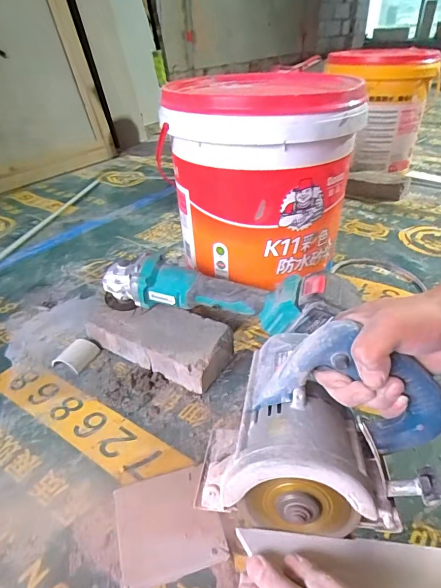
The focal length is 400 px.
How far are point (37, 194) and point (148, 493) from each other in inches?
42.32

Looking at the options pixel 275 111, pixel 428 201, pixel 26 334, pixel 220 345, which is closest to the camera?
pixel 275 111

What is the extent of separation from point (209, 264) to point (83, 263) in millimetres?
337

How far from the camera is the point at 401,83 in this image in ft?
3.69

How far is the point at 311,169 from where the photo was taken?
1.848 ft

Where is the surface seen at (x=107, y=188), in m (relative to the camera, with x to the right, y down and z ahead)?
(-0.358, -0.337, 1.270)

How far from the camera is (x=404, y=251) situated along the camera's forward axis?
874 mm

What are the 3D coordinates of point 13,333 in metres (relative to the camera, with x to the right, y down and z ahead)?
(-0.347, 0.067, 0.671)

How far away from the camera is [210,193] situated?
60.3 centimetres

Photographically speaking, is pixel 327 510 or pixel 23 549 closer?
pixel 327 510

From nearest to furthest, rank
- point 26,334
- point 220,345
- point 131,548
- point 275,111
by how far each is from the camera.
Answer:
1. point 131,548
2. point 275,111
3. point 220,345
4. point 26,334

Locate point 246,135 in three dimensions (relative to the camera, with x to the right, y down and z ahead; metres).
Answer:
(0.034, -0.205, 0.518)

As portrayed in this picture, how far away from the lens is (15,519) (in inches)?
16.28

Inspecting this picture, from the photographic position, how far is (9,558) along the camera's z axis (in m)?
0.38

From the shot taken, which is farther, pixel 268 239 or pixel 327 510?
pixel 268 239

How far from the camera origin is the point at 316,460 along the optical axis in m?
0.30

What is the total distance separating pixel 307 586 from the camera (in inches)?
11.48

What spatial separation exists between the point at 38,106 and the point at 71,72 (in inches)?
8.20

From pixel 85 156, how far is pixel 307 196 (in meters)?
1.19

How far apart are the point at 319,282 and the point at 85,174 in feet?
3.73

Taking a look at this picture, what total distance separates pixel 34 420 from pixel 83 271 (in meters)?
0.38

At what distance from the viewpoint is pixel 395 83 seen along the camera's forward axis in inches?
44.15
